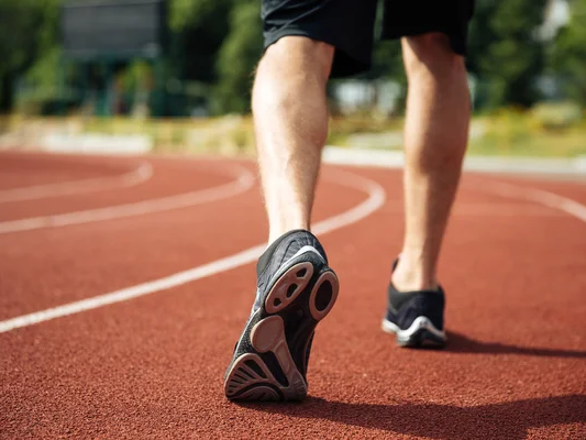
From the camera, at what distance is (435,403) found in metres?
1.86

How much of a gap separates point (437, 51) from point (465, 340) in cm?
93

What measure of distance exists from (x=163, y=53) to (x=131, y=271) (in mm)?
34448

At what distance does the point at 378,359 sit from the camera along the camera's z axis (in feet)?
7.39

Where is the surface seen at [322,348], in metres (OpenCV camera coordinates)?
(0.09, 0.39, 2.37)

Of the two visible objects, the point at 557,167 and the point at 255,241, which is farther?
the point at 557,167

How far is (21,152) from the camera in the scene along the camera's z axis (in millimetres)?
22484

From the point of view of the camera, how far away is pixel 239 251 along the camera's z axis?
4.38m

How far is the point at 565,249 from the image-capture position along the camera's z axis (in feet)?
15.1

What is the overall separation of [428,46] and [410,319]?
855 millimetres

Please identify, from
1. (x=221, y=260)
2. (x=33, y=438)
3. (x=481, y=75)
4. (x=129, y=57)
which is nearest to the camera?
(x=33, y=438)

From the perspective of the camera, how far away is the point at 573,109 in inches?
1630

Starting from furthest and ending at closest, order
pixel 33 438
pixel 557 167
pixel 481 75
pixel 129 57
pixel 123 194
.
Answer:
pixel 481 75, pixel 129 57, pixel 557 167, pixel 123 194, pixel 33 438

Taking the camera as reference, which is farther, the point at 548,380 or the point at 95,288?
the point at 95,288

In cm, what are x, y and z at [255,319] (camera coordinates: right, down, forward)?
(-8, 21, 164)

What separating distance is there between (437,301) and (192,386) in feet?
2.84

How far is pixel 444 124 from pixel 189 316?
1.10 metres

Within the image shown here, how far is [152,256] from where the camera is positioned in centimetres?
407

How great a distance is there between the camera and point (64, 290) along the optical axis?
123 inches

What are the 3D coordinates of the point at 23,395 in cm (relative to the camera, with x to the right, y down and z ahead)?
(-63, 41, 182)

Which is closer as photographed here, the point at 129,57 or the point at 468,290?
the point at 468,290

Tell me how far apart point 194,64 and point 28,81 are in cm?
1528

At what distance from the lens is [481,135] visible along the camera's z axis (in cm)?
2155
